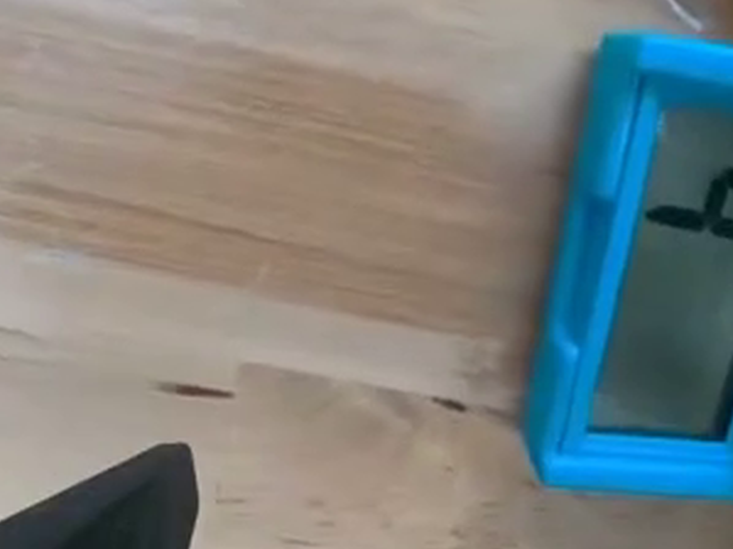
The small blue-framed clock at 695,261 appears at a camera distance of 108 millimeters.
Seen from the camera, the spot at 498,104 lies at a depth of 112 millimeters.
From the viewpoint of this photo, the spot at 229,275 is 118 millimeters away.
From the lens, the spot at 121,87 is about 109 millimeters away.
The picture puts the spot at 82,219 at a depth of 114 millimeters.
The distance between the lens and the spot at 621,8 is 109 millimeters.
The z-distance from the camera to the spot at 280,256 is 117 millimeters.
